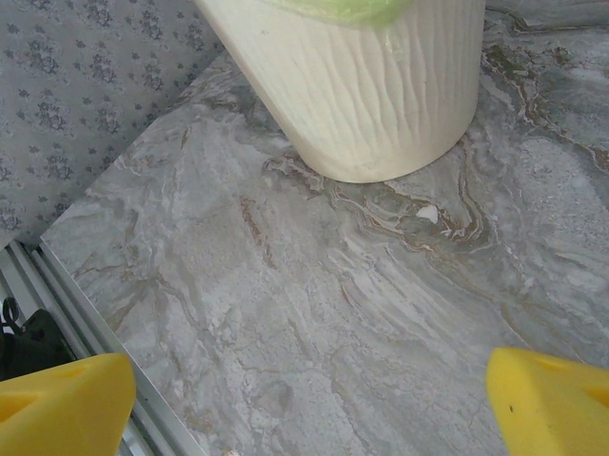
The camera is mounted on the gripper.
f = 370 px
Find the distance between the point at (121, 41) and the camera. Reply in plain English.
In camera coordinates, the point at (121, 41) has a depth of 62.5 centimeters.
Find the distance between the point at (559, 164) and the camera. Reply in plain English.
In camera coordinates, the point at (559, 164) has a depth of 33.3 centimeters.
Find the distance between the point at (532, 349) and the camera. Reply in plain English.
In camera coordinates, the point at (532, 349) has a depth of 26.6 centimeters.
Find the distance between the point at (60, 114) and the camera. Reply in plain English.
In camera coordinates, the point at (60, 114) has a depth of 60.3 centimeters.
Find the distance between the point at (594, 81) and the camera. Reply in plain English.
In camera coordinates, the point at (594, 81) has a depth of 36.5 centimeters.
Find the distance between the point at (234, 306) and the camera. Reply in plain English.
In camera coordinates, the point at (234, 306) has a depth of 38.3 centimeters.
